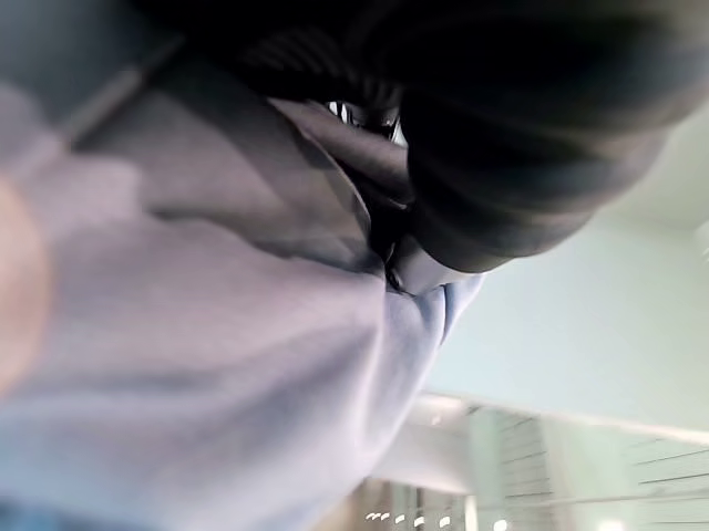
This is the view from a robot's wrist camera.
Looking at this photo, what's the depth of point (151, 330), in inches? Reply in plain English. Point (151, 330) has a depth from the camera of 2.7 in.
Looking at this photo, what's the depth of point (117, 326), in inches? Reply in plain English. Point (117, 326) has a depth from the camera of 2.7 in.
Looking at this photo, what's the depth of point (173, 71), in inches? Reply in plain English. Point (173, 71) has a depth from the camera of 2.9 in.
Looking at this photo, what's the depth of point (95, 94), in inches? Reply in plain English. Point (95, 94) has a depth from the camera of 2.6 in.
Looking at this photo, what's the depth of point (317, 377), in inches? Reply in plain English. Point (317, 377) has a depth from the camera of 3.3 in.
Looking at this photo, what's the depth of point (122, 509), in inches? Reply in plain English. Point (122, 509) has a depth from the camera of 2.7 in.
